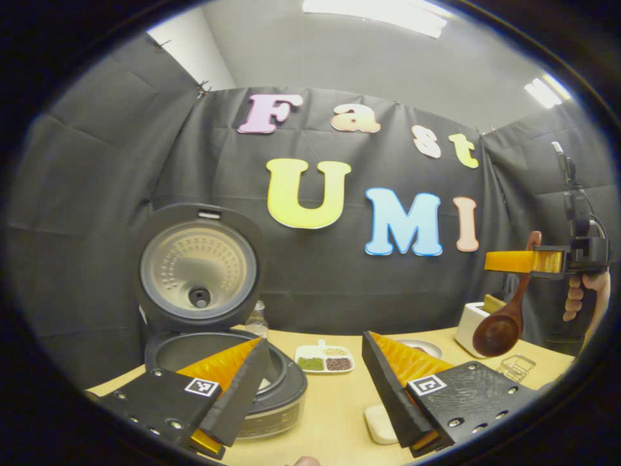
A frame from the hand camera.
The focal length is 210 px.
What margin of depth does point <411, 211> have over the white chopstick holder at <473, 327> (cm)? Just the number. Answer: 37.6
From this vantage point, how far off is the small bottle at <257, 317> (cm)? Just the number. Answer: 53.2
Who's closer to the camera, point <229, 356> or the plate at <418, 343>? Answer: point <229, 356>
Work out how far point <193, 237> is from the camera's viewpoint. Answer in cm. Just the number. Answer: 31.3
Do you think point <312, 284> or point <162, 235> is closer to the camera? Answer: point <162, 235>
